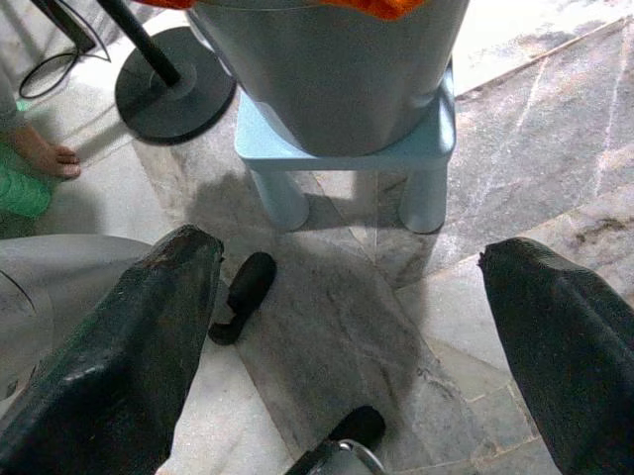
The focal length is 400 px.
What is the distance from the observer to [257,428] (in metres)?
0.73

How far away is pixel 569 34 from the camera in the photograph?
2.581ft

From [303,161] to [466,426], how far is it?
1.667ft

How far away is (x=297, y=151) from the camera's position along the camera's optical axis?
0.53 meters

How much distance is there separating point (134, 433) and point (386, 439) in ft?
2.33

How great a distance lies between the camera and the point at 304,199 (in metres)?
0.75

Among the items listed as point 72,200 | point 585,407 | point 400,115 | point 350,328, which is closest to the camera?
point 585,407

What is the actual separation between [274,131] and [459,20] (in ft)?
0.88

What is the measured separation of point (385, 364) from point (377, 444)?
0.435 feet

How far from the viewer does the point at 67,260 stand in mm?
294

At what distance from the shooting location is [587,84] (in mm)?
758

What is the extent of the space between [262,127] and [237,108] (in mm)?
366

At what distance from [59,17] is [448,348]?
1.06 metres

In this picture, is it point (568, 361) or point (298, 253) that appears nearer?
point (568, 361)

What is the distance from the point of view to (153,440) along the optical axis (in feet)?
0.22

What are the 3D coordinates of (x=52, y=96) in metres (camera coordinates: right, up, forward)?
(-0.661, 0.349, 0.981)

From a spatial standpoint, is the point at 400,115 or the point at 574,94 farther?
the point at 574,94

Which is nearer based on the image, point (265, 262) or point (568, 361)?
point (568, 361)

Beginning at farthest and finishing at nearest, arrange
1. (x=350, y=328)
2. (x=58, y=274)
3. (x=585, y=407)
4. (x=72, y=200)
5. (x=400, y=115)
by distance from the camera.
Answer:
(x=72, y=200) > (x=350, y=328) > (x=400, y=115) > (x=58, y=274) > (x=585, y=407)

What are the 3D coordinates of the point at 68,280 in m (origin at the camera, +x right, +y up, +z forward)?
(-0.180, -0.031, 0.286)

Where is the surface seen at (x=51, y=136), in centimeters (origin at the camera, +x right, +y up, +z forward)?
(-64.4, 24.4, 95.4)

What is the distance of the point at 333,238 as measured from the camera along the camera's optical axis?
30.38 inches

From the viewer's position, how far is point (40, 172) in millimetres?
915
